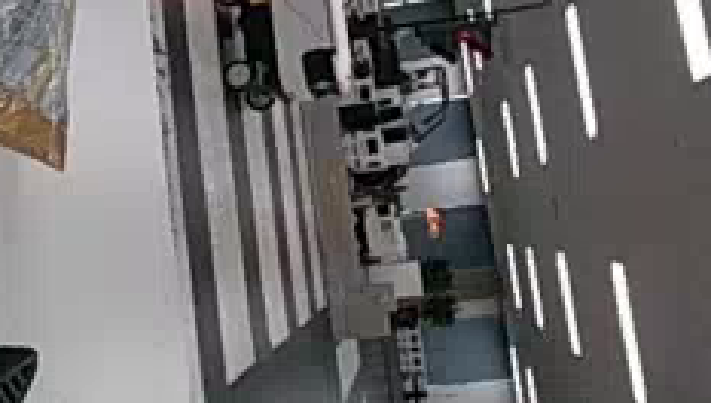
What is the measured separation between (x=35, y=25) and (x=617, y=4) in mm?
5582

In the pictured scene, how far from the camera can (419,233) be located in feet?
35.524

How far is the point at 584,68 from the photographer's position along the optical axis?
246.93 inches

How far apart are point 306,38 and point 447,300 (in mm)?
7806

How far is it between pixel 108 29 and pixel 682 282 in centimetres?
506.2

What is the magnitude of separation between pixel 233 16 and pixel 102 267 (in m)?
3.948

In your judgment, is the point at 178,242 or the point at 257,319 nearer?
the point at 178,242

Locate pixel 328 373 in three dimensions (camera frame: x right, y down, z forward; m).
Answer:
(-0.265, 1.530, 5.993)

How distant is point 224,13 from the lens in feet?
12.962

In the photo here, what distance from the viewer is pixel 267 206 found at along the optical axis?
14.449 feet

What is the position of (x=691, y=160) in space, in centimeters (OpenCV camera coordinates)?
(207.5, -26.7, 441.1)

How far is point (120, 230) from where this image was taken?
490mm

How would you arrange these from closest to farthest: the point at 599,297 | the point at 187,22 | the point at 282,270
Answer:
the point at 187,22, the point at 282,270, the point at 599,297

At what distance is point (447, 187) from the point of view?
35.302 ft

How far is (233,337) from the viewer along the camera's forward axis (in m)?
3.289

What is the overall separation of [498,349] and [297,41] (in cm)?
833.4

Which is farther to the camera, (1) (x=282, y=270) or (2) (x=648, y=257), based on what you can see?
(2) (x=648, y=257)

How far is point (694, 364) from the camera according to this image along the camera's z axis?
489.5 centimetres

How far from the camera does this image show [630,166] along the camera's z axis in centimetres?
558.6

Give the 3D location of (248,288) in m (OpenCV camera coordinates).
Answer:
(-0.601, 0.481, 3.665)

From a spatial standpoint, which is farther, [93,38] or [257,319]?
[257,319]

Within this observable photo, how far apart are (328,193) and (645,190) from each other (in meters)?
3.192

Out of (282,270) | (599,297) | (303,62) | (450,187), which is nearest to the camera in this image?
(303,62)
